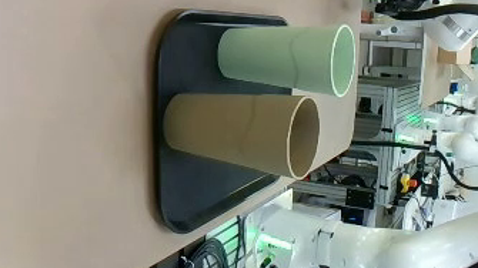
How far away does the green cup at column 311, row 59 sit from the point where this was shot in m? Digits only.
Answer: 0.581
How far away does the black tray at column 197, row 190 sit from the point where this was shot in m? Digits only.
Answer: 0.642
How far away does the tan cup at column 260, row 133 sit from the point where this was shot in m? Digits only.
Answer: 0.501
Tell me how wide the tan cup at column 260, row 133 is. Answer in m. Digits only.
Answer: 0.073
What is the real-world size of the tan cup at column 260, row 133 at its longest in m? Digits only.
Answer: 0.169
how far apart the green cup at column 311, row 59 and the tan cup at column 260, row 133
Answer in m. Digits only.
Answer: 0.128
